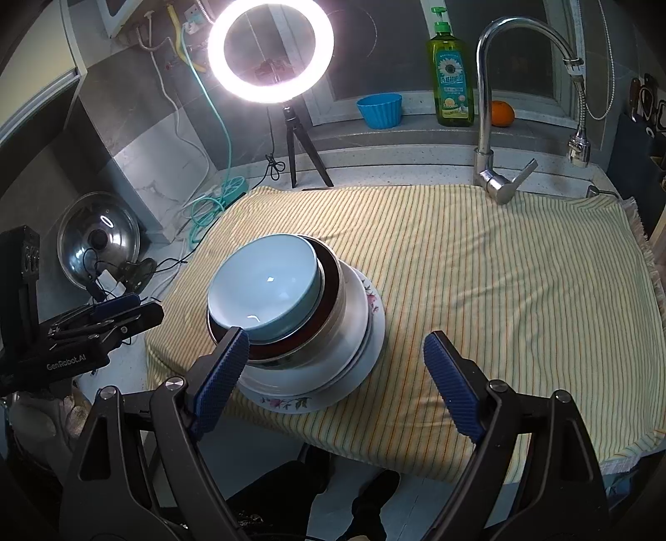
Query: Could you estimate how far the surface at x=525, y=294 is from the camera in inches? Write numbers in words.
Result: ten inches
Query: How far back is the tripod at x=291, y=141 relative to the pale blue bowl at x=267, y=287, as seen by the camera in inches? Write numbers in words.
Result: twelve inches
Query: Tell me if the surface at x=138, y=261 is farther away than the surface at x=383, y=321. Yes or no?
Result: yes
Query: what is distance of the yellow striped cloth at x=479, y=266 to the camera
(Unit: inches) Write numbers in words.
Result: twelve inches
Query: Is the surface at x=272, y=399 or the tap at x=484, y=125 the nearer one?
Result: the surface at x=272, y=399
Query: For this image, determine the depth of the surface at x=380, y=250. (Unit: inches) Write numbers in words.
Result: fourteen inches
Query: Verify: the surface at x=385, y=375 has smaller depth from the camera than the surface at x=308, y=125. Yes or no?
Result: yes
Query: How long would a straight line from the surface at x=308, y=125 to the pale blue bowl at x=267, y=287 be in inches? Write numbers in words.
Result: twenty-four inches
